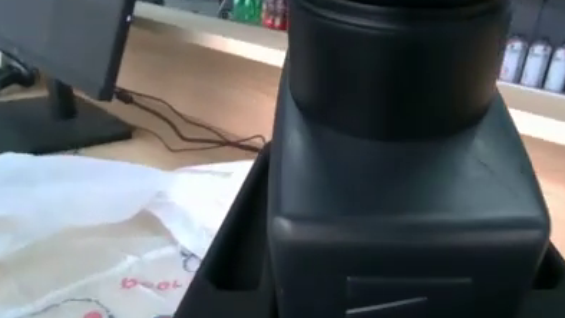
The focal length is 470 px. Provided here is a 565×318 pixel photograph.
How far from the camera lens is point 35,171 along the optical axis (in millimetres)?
397

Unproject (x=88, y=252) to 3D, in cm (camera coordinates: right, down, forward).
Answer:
(-18.0, 8.8, 45.5)

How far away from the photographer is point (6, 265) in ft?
1.311

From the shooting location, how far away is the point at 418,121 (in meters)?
0.065

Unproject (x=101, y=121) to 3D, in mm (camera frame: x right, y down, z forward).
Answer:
(-282, -59, 768)

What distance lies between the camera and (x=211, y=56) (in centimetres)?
79.4

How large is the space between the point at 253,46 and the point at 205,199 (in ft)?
0.625

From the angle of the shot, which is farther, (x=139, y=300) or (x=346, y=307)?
(x=139, y=300)

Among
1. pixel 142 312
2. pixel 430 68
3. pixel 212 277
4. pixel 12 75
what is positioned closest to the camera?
pixel 430 68

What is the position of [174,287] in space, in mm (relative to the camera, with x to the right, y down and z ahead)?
(-94, 114, 422)

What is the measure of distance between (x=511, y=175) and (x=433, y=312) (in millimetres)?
23

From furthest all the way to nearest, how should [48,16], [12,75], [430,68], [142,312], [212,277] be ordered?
1. [12,75]
2. [48,16]
3. [142,312]
4. [212,277]
5. [430,68]

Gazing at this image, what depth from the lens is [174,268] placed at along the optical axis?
1.465 feet

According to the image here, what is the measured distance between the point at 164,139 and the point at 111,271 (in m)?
0.362

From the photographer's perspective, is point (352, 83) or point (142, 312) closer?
point (352, 83)

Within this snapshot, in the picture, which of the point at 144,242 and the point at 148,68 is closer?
the point at 144,242

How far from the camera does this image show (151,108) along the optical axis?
34.87 inches

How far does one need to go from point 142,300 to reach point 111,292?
0.102 feet

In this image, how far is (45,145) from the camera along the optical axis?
68.2 cm

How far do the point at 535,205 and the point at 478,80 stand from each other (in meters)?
0.019

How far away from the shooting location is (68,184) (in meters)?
0.428

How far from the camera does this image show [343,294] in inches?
2.51

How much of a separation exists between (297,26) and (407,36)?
0.017m
